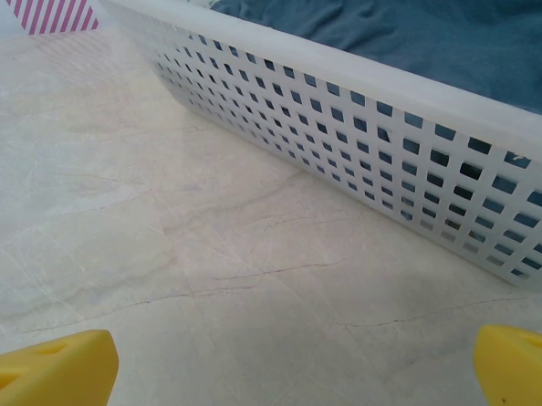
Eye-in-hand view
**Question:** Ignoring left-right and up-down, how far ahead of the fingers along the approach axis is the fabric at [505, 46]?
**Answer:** It's 20.0 cm.

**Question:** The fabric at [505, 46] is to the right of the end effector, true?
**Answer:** Yes.

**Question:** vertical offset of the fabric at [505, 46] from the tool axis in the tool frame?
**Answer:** Approximately 6.7 cm up.

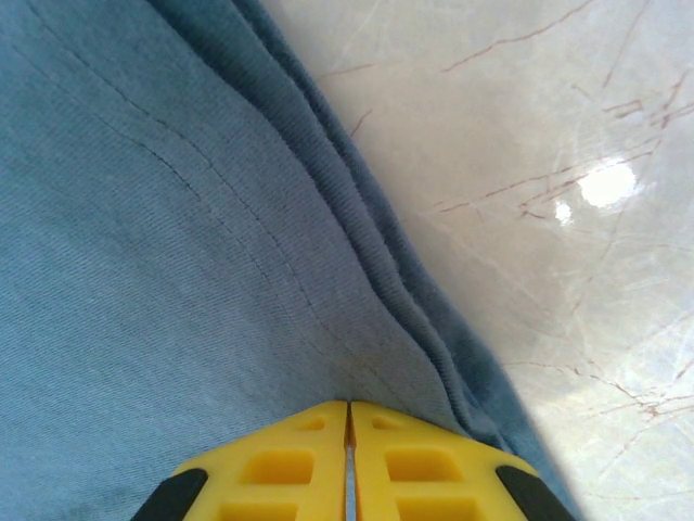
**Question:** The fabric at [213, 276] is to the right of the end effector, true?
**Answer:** No.

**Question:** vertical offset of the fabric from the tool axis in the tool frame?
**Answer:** Approximately 3.7 cm up.

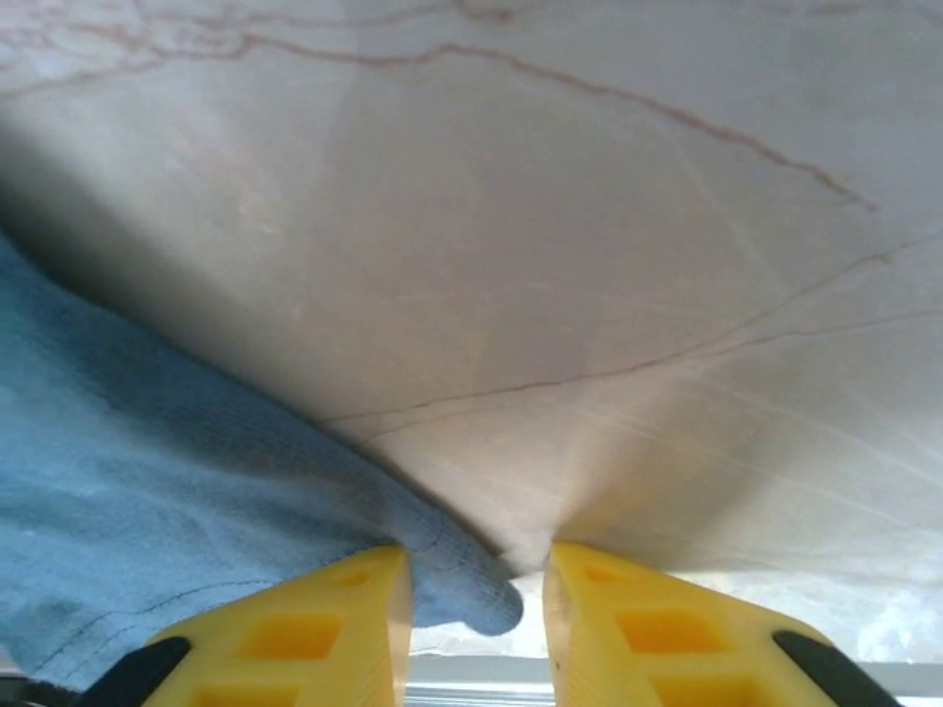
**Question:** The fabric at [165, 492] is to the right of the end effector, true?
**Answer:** No.

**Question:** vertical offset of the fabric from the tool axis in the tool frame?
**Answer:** Approximately 1.8 cm up.

